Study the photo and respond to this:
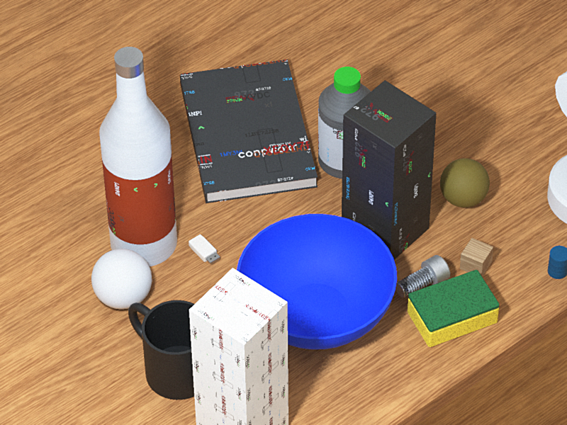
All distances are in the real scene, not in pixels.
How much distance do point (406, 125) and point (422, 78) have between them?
32.3 cm

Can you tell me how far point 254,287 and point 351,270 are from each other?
0.293 metres

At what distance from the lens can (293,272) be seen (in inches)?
103.82

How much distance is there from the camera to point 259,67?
283.0 centimetres

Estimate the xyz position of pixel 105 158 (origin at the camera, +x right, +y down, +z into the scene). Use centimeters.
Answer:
(-19.1, -5.8, 254.0)

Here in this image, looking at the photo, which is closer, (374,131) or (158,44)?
(374,131)

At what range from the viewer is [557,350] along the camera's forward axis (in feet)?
12.101

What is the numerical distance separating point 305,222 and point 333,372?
0.178 m

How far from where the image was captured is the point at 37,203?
2.718 meters

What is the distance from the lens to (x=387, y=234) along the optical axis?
262.3 cm

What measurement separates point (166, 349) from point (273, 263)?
0.157 meters

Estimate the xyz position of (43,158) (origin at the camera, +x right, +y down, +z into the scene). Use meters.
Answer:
(-0.281, -0.064, 2.763)

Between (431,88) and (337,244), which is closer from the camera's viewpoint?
(337,244)

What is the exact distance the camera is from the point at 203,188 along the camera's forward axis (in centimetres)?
272.4

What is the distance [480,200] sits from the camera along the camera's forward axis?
2686 millimetres

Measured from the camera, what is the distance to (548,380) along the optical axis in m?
3.652

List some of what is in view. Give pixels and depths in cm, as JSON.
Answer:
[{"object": "plug", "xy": [204, 249], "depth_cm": 266.0}, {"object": "sponge", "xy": [453, 308], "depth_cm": 257.3}]
